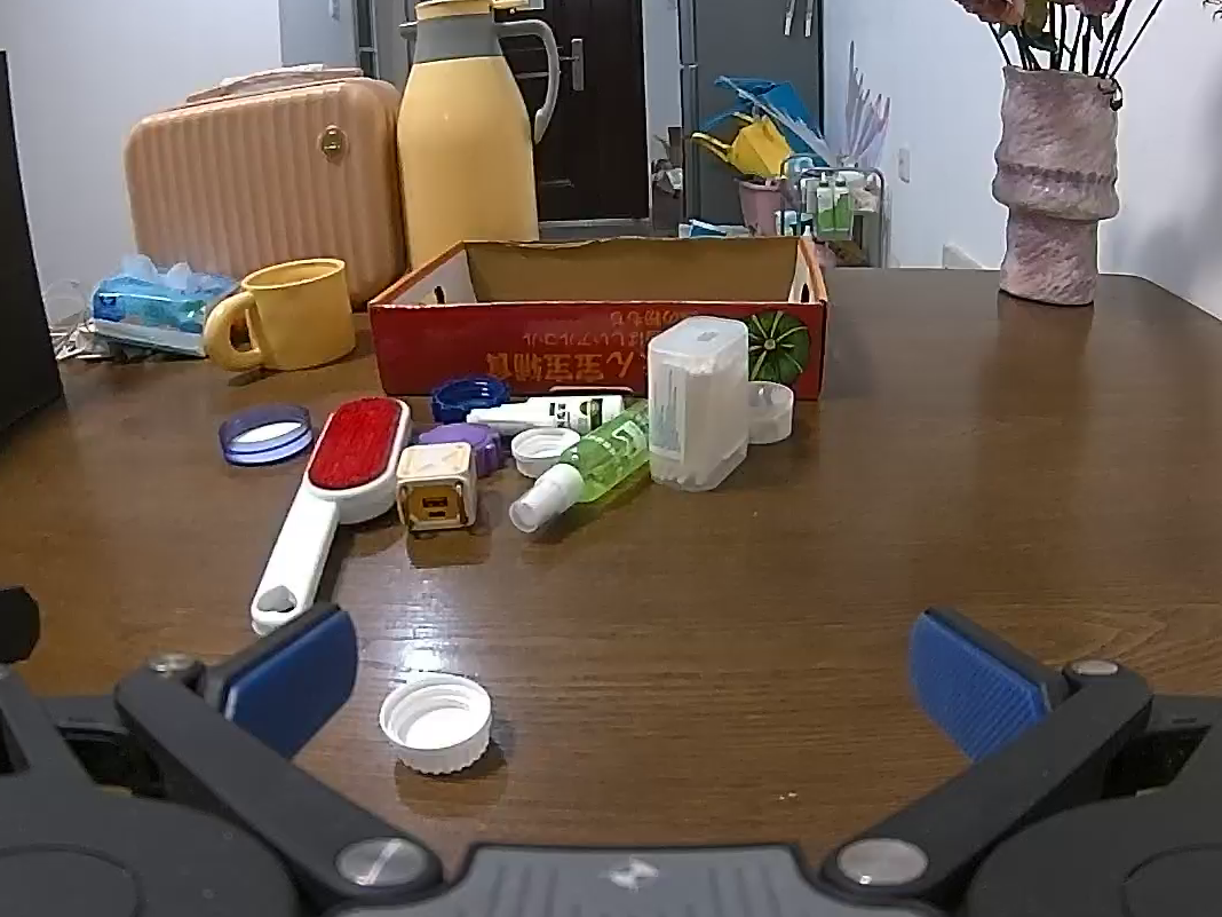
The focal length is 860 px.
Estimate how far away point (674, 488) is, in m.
0.482
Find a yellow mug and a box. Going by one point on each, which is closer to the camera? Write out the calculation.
Yellow mug: at (287, 316), depth ≈ 67.6 cm
Box: at (541, 316), depth ≈ 58.6 cm
Depths: 58.6 < 67.6
Closer to the camera: box
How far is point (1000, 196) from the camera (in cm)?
81.1
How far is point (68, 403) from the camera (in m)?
0.647
